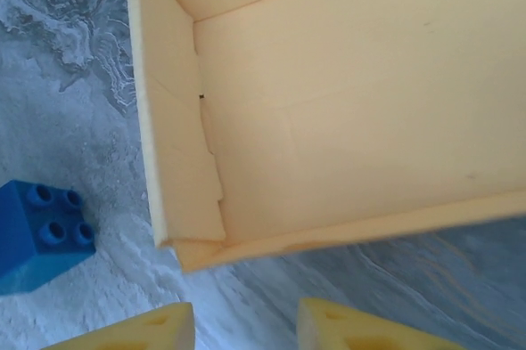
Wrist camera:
Quick one: lateral offset from the jaws to the blue brick (mm)? Number only. Positive means left.
+79

How much do the fingers need to go left or right to get in line with the box at <323, 108> (mm)? Number only. Use signs: + is left.
-30

In gripper-forward terms, how far away is the blue brick from the tips (mm)? Number only.
35

camera to the box at <323, 108> distance pls
Use mm. Number only.
134

in gripper-cam coordinates, is the box at <323, 108> an up move or a down move?
up

